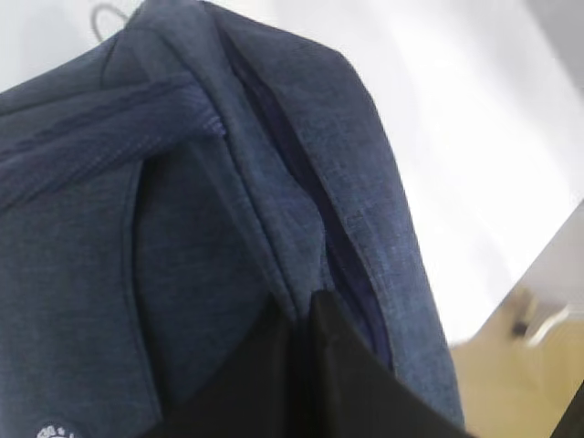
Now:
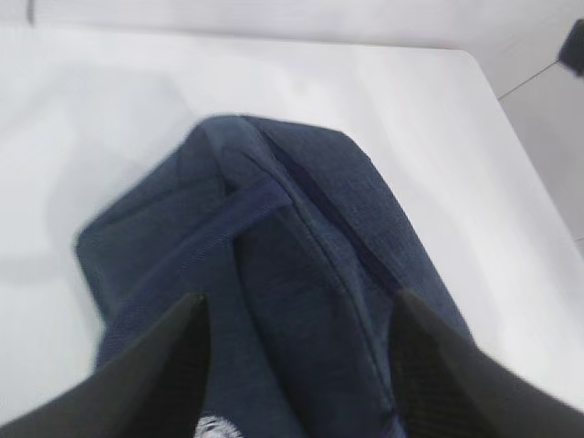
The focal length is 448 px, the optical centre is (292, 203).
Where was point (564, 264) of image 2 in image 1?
[522, 50]
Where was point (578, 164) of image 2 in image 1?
out of view
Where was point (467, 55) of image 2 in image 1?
out of view
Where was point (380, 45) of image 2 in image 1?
out of view
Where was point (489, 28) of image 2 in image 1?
out of view
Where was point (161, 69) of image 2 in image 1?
out of view
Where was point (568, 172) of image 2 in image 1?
out of view
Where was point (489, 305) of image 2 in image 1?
[438, 112]
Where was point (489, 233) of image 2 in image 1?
[430, 36]
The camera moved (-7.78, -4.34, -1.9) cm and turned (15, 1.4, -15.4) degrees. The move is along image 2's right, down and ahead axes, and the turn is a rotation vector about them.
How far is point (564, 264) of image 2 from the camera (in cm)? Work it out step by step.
Match in image 1: (522, 50)
Lens distortion: small
With the camera's turn undone = (522, 50) rotated by (-15, -1.4, 15.4) degrees = (516, 233)
Parallax in x = 516 - 564 = -48 px
Pixels from centre = 516 - 292 = 224 px
Depth = (focal length * move right - pixels from centre * move ahead) / parallax = (448 * (-7.78) - 224 * (-1.9)) / (-48) = (-3485.44 - (-425.6)) / (-48) = -3059.84 / (-48) = 63.7 cm
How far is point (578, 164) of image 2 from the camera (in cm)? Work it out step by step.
Match in image 1: out of view, so can't triangulate
Depth ~ 68.7 cm
